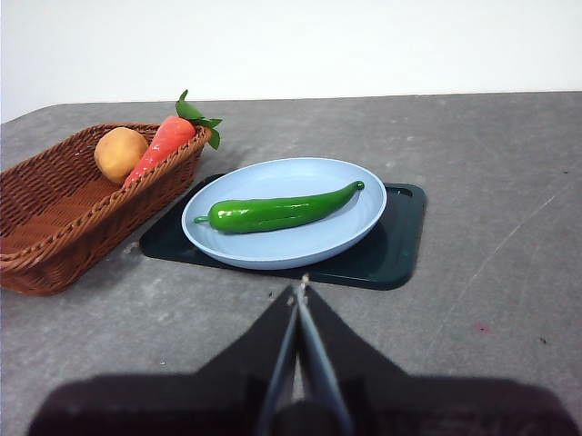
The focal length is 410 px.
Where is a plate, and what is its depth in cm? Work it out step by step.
Pixel: (300, 245)
Edge pixels: (181, 224), (386, 203)
Apparent size = sqrt((386 - 181)**2 + (224 - 203)**2) = 206 px
Physical size ~ 18.9 cm
Distance from the camera = focal length * physical size / apparent size = 410 * 18.9 / 206 = 37.6 cm
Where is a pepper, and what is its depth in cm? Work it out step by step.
Pixel: (257, 213)
Edge pixels: (197, 222), (348, 200)
Apparent size = sqrt((348 - 197)**2 + (222 - 200)**2) = 153 px
Physical size ~ 15.1 cm
Distance from the camera = focal length * physical size / apparent size = 410 * 15.1 / 153 = 40.5 cm
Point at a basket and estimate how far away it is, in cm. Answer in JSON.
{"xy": [43, 194], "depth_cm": 48.3}
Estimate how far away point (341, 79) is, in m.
0.724
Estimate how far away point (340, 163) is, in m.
0.450
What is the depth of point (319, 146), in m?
0.572
